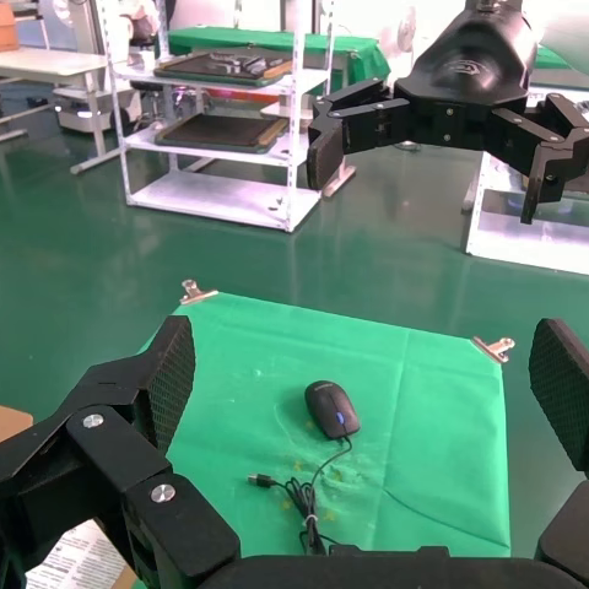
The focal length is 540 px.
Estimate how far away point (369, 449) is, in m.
0.704
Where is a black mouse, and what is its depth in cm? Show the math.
Position in the image: (333, 408)
Edge pixels: (317, 382), (345, 436)
Apparent size = sqrt((345 - 317)**2 + (436 - 382)**2) = 61 px
Physical size ~ 8.3 cm
Depth = focal length * physical size / apparent size = 540 * 8.3 / 61 = 73.5 cm
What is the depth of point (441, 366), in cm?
85.1
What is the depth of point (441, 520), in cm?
62.3
